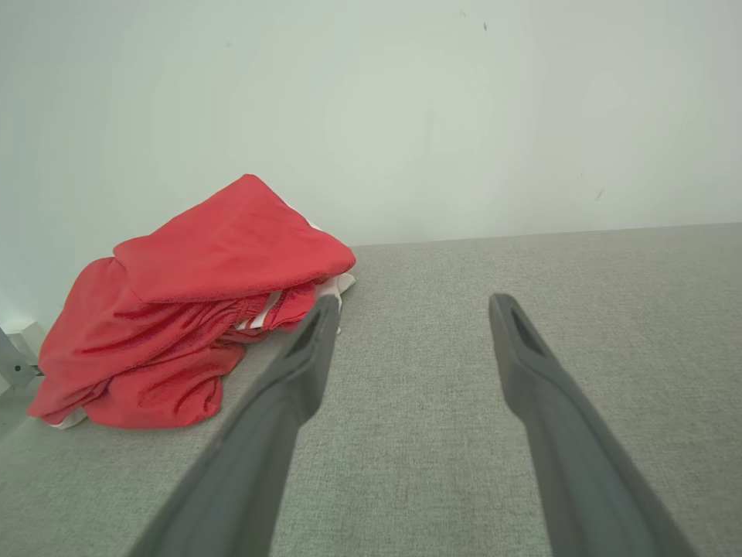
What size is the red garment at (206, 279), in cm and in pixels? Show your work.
Actual size: about 22.3 cm
Edges: (85, 410), (281, 200)
Size in pixels = sqrt((281 - 85)^2 + (410 - 200)^2) = 287 px
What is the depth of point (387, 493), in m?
0.202
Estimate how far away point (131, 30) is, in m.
0.522
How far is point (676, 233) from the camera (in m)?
0.434
